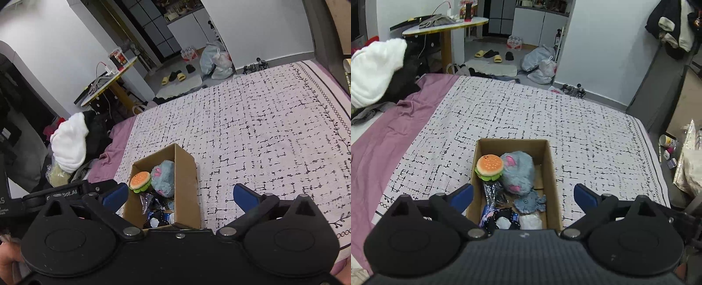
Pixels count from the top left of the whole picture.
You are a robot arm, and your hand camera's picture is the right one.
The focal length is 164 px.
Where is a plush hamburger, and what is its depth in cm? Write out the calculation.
Position in the image: (490, 167)
Opposite edges: (476, 163), (501, 171)
Size in pixels = √((501 - 476)² + (171 - 163)²) = 26 px
Real size ≈ 5.1 cm
Depth = focal length × real size / size in pixels = 164 × 5.1 / 26 = 32.2 cm
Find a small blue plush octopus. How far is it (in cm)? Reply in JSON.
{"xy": [530, 202], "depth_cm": 33.0}
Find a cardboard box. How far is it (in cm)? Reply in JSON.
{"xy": [550, 167], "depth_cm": 32.0}
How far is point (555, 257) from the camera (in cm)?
4.6
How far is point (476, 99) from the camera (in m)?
0.599
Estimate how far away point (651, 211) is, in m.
0.065
